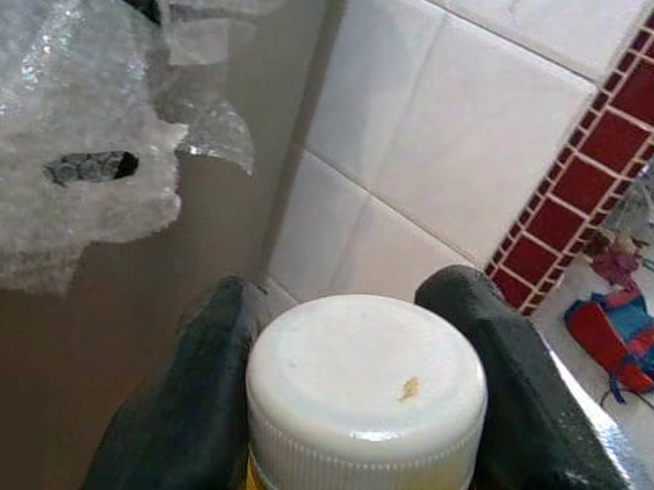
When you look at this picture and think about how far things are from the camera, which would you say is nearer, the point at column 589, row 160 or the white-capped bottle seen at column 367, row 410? the white-capped bottle seen at column 367, row 410
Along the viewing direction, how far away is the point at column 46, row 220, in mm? about 290mm
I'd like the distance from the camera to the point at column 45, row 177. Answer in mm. about 277mm
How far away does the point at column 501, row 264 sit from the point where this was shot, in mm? about 604mm
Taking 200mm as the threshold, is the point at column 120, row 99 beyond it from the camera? yes
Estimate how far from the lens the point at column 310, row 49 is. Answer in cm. about 56.4cm
